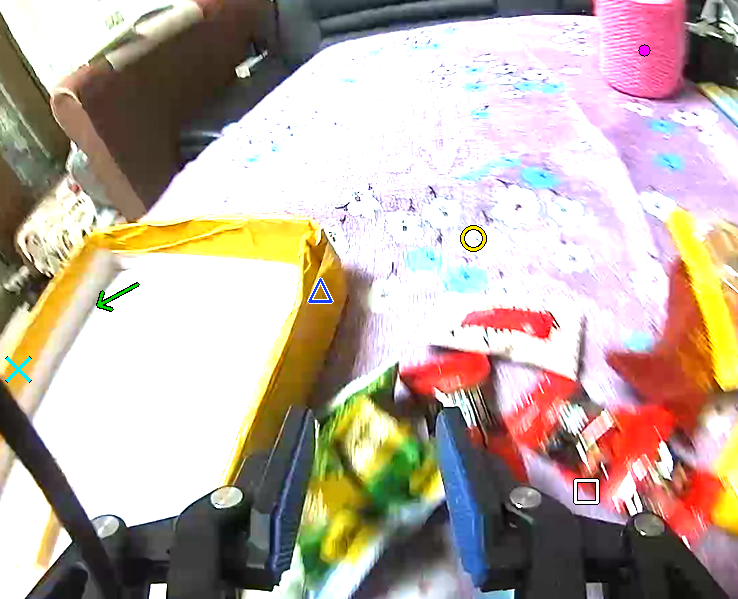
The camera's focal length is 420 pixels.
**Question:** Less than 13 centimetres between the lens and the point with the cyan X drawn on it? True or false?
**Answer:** false

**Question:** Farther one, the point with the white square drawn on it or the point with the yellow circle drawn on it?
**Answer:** the point with the yellow circle drawn on it

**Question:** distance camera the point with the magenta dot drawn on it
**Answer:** about 23.5 centimetres

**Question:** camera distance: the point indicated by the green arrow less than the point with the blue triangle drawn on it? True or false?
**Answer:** false

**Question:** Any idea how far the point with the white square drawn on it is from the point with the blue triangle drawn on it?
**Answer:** about 14.2 centimetres

